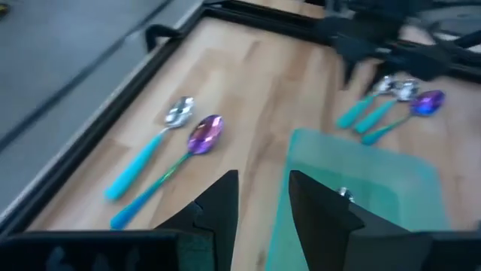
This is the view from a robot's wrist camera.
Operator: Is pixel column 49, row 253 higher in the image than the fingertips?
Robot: No.
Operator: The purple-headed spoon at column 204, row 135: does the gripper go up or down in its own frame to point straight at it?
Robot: The gripper should go down.
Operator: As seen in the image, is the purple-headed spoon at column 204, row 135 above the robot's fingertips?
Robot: Yes.
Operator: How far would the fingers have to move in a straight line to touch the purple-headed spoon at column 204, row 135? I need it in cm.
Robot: Close to 26.3 cm.
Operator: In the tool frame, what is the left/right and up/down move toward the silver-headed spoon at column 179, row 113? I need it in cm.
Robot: You'd move 11.3 cm left and 4.1 cm down.
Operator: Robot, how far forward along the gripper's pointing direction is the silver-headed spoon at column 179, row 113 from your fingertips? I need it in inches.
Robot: 11.2 in more.
